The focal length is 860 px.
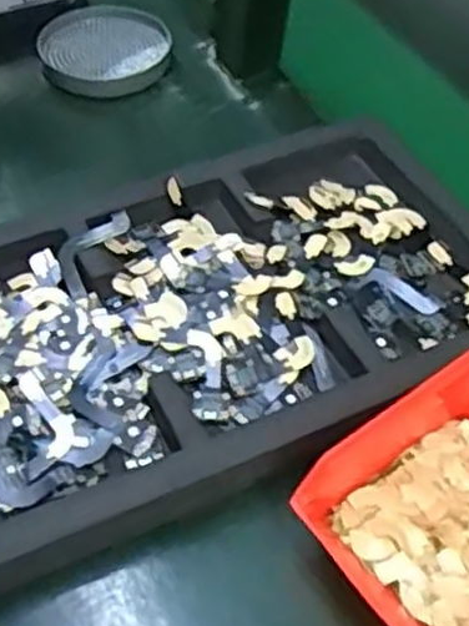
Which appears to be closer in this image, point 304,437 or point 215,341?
point 304,437

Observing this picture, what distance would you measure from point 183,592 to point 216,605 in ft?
0.06

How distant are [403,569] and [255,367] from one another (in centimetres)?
13.5

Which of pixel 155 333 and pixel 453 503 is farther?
pixel 155 333

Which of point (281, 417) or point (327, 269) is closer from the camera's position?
point (281, 417)

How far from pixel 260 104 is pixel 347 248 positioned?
0.606 ft

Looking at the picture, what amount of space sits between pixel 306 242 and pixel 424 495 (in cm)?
18.2

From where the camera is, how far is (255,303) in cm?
54.0

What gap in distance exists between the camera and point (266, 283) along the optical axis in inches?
21.69

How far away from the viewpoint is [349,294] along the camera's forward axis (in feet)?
1.81

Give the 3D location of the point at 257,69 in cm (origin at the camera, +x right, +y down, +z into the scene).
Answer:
(2.0, -20.7, 71.9)

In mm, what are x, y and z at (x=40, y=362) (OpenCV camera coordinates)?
(-114, 29, 503)

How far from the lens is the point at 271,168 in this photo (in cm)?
61.9

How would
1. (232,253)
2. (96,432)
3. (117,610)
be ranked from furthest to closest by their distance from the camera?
(232,253)
(96,432)
(117,610)

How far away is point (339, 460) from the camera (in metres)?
0.44

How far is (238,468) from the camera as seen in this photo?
1.494ft

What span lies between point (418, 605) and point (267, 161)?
315 mm

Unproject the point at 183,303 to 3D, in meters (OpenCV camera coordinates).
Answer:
(-0.032, -0.006, 0.534)

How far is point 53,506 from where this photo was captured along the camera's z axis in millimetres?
434

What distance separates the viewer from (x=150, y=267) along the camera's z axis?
0.55m

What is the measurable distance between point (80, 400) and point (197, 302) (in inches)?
3.88

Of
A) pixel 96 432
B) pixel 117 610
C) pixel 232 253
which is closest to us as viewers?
pixel 117 610

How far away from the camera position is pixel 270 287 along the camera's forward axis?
1.802ft
